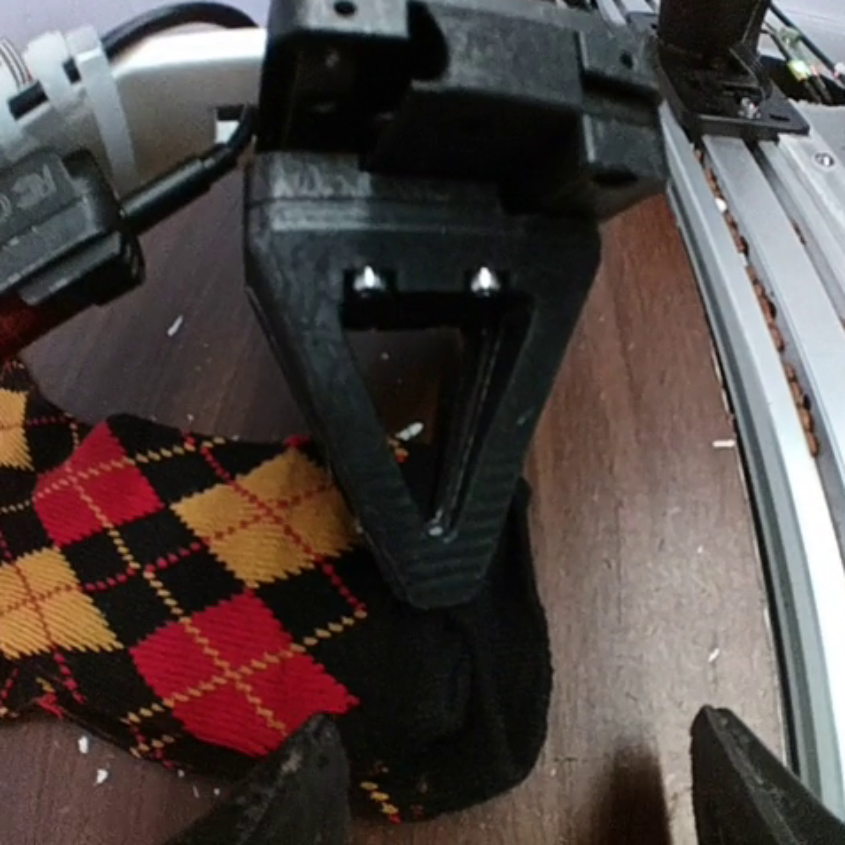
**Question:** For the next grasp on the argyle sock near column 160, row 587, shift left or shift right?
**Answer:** Left.

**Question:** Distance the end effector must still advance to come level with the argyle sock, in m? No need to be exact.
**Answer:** 0.03m.

